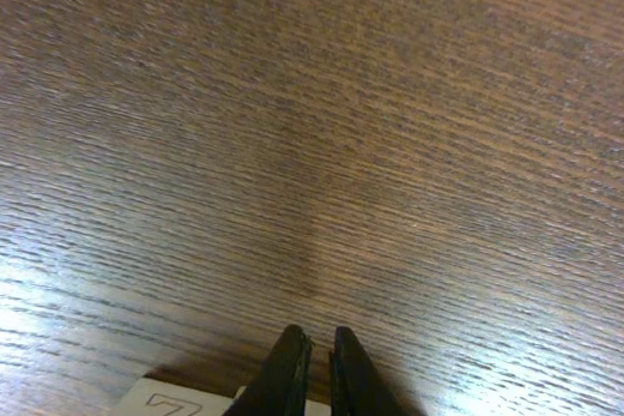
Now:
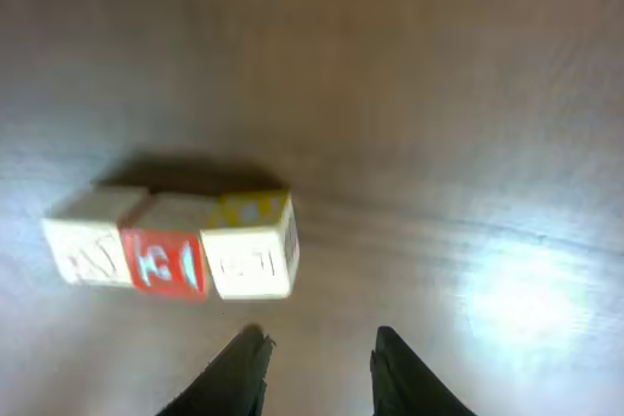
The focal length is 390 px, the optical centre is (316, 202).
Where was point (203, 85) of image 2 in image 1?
[345, 259]
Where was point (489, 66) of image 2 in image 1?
out of view
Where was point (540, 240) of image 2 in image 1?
out of view
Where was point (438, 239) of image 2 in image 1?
out of view
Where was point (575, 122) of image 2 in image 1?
out of view
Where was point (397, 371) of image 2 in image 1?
on the gripper
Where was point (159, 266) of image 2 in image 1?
out of view
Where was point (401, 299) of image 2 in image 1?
out of view
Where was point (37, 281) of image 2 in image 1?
out of view
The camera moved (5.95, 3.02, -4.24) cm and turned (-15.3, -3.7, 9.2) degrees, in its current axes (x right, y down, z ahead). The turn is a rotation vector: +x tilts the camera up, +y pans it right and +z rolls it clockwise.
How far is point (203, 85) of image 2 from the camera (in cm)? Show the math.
In image 1: (345, 259)
Lens distortion: small
Corrected for the turn = (345, 259) rotated by (15.3, 3.7, -9.2) degrees = (371, 147)
Disparity in x = 371 - 203 = 168 px
Pixels from centre = 371 - 316 = 55 px
Depth = (focal length * move right - pixels from centre * move ahead) / disparity = (390 * 5.95 - 55 * (-4.24)) / 168 = (2320.5 - (-233.2)) / 168 = 2553.7 / 168 = 15.2 cm
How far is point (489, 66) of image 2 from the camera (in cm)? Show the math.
In image 1: out of view, so can't triangulate
Estimated depth ~ 13.9 cm
